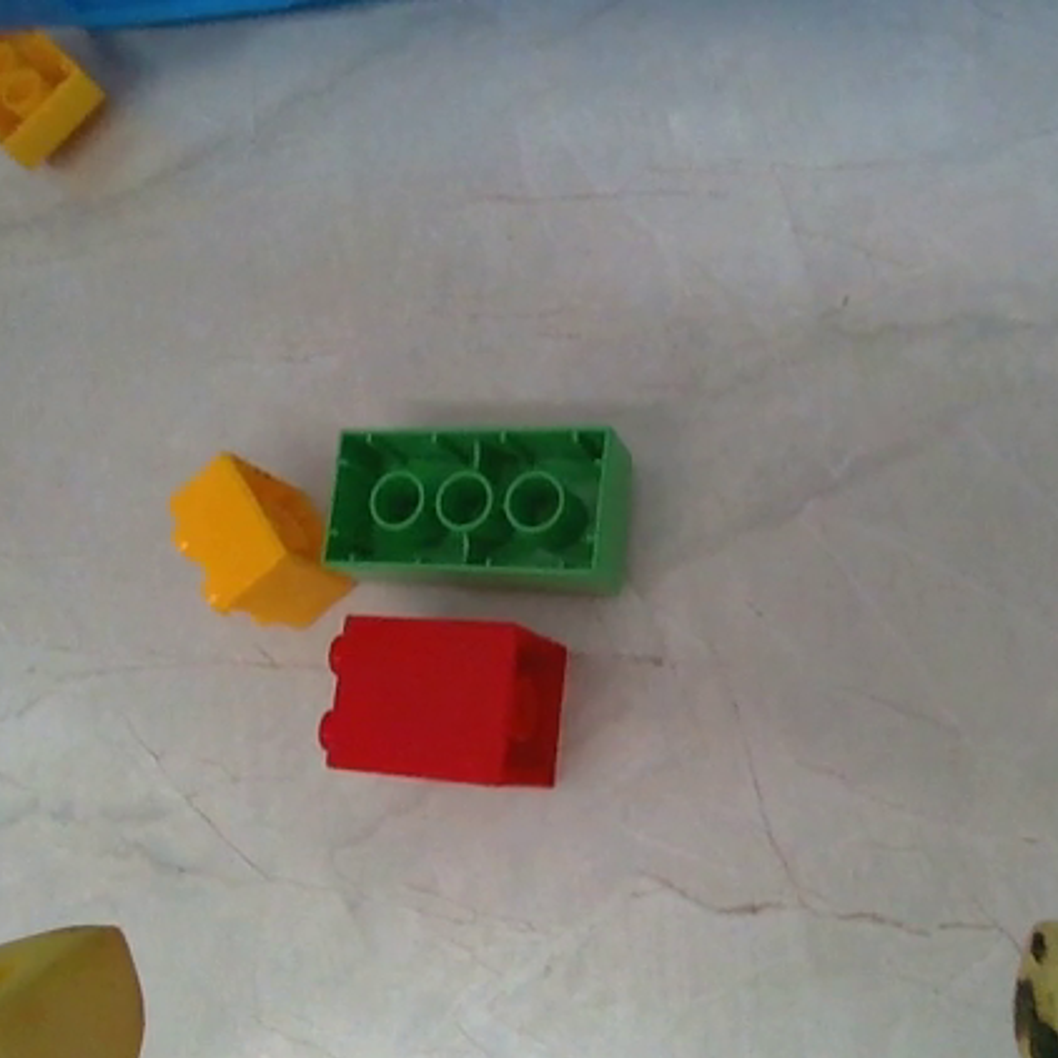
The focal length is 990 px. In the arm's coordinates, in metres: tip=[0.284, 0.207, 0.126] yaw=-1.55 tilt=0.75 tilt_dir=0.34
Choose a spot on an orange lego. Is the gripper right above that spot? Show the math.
Orange lego: pixel (251, 527)
Going straight down, the gripper lands at: (734, 907)
Error right in the picture ≈ -0.094 m
Error up in the picture ≈ 0.081 m
Picture right, in the arm's axes = (cos(yaw), sin(yaw)) = (cos(-1.55), sin(-1.55)) = (0.021, -1.000)
Picture up, in the arm's axes = (-sin(yaw), cos(yaw)) = (1.000, 0.021)
Move = error right · picture right + error up · picture up = -0.094 · (0.021, -1.000) + 0.081 · (1.000, 0.021) = (0.079, 0.096) m
Target = tip + move = (0.284, 0.207) + (0.079, 0.096) = (0.363, 0.303) m
Length of the move = √(0.079² + 0.096²) = 0.124 m
Lined up (within 0.02 m)? 0.124 ≥ 0.02, so no
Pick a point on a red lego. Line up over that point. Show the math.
Red lego: pixel (439, 700)
Going straight down, the gripper lands at: (734, 907)
Error right in the picture ≈ -0.050 m
Error up in the picture ≈ 0.040 m
Picture right, in the arm's axes = (cos(yaw), sin(yaw)) = (cos(-1.55), sin(-1.55)) = (0.021, -1.000)
Picture up, in the arm's axes = (-sin(yaw), cos(yaw)) = (1.000, 0.021)
Move = error right · picture right + error up · picture up = -0.050 · (0.021, -1.000) + 0.040 · (1.000, 0.021) = (0.039, 0.051) m
Target = tip + move = (0.284, 0.207) + (0.039, 0.051) = (0.323, 0.258) m
Length of the move = √(0.039² + 0.051²) = 0.064 m
Already lined up (within 0.02 m)? 0.064 ≥ 0.02, so no
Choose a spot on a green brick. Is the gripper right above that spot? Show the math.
Green brick: pixel (467, 507)
Going straight down, the gripper lands at: (734, 907)
Error right in the picture ≈ -0.051 m
Error up in the picture ≈ 0.086 m
Picture right, in the arm's axes = (cos(yaw), sin(yaw)) = (cos(-1.55), sin(-1.55)) = (0.021, -1.000)
Picture up, in the arm's axes = (-sin(yaw), cos(yaw)) = (1.000, 0.021)
Move = error right · picture right + error up · picture up = -0.051 · (0.021, -1.000) + 0.086 · (1.000, 0.021) = (0.085, 0.053) m
Target = tip + move = (0.284, 0.207) + (0.085, 0.053) = (0.369, 0.260) m
Length of the move = √(0.085² + 0.053²) = 0.100 m
Lined up (within 0.02 m)? 0.100 ≥ 0.02, so no
